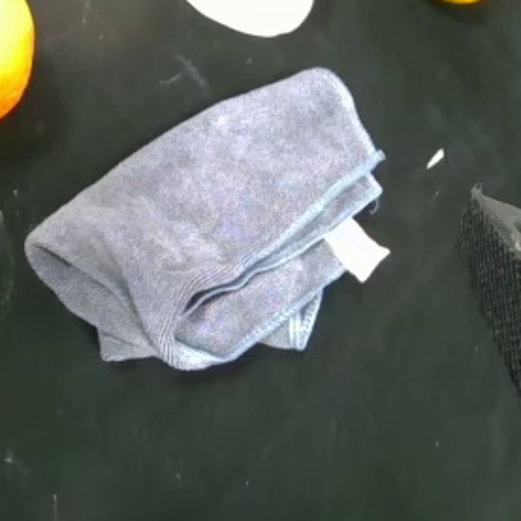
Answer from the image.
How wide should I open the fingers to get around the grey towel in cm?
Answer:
12.0
